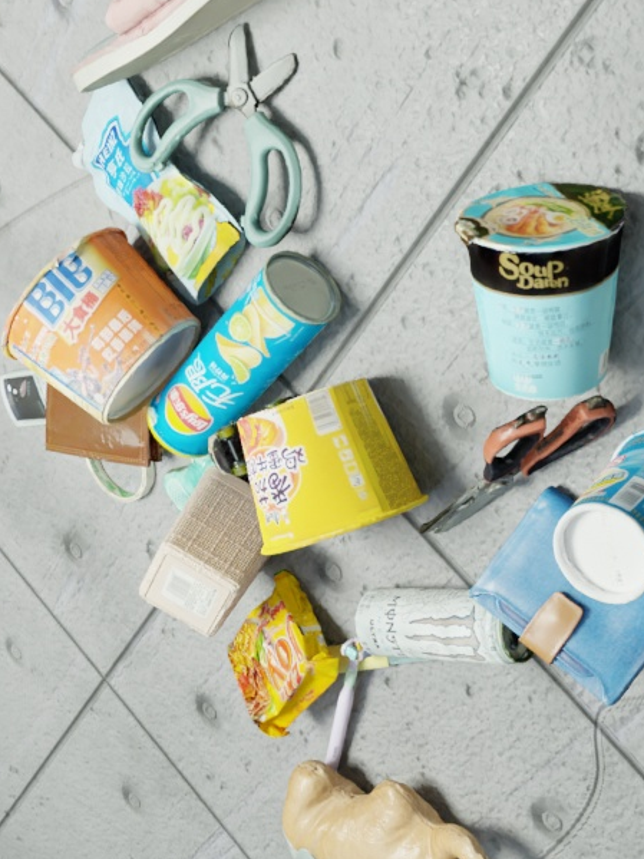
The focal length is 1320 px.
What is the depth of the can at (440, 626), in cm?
105.5
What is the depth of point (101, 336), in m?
1.081
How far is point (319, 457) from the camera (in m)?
0.982
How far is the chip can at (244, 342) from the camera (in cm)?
109.3
